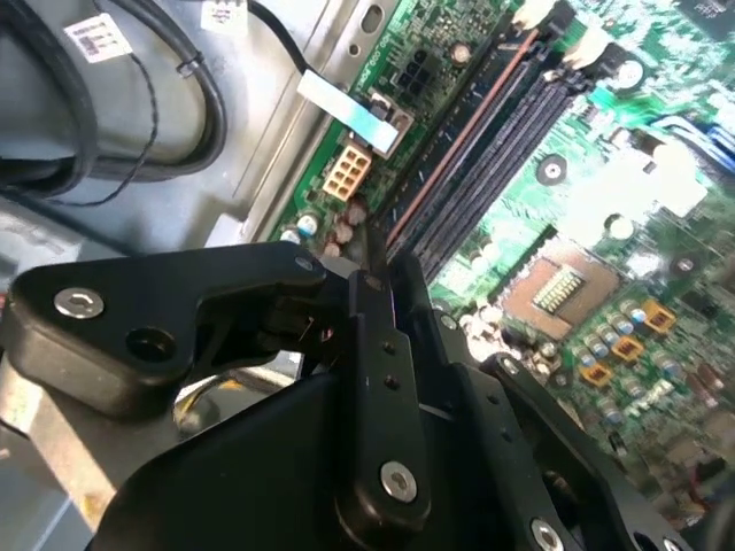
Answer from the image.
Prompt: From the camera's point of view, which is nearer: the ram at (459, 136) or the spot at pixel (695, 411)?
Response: the ram at (459, 136)

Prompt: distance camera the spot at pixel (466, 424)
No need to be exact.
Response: around 84 mm

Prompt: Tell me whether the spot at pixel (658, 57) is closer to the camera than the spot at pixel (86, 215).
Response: yes

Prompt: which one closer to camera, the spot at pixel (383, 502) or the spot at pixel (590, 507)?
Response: the spot at pixel (383, 502)

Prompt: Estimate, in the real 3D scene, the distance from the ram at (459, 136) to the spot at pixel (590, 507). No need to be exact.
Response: around 101 mm

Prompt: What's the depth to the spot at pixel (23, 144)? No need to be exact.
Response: around 181 mm

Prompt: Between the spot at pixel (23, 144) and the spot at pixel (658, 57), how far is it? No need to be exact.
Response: around 240 mm

